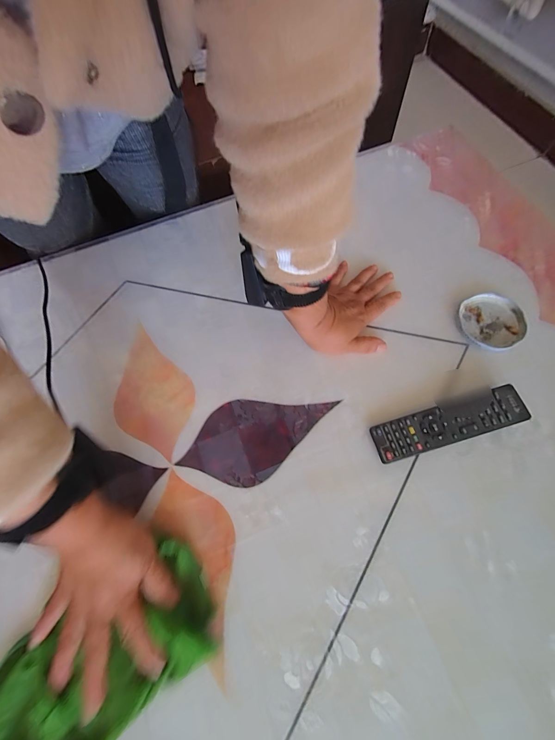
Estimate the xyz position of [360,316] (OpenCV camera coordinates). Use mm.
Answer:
(108, -70, 395)

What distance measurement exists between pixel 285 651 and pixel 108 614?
0.172 m

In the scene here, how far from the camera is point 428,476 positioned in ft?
1.116

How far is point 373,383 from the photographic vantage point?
0.383 meters

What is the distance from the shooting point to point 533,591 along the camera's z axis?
0.976ft

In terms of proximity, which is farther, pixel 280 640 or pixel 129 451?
pixel 129 451

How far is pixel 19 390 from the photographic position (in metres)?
0.225

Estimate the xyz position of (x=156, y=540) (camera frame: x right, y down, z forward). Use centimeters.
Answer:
(-12.8, 18.1, 31.8)

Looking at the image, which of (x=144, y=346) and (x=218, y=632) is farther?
(x=144, y=346)

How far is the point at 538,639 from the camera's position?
11.15 inches

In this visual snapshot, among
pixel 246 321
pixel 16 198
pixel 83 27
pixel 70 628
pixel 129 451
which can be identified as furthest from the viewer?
pixel 246 321

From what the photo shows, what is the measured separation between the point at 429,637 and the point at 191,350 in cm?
41.6

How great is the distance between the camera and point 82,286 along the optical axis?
474 millimetres

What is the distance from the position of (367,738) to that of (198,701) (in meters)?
0.154

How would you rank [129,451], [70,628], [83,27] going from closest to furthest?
1. [83,27]
2. [70,628]
3. [129,451]

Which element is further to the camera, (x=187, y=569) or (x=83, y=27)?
(x=187, y=569)

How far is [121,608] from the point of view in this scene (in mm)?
287

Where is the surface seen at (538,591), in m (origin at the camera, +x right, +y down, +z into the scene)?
(0.257, 0.219, 0.297)

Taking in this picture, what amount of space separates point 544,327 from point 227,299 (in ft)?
1.439

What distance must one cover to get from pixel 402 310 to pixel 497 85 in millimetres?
1480

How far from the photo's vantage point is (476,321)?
16.16 inches

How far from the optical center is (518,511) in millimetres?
326

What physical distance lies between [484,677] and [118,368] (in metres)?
0.527
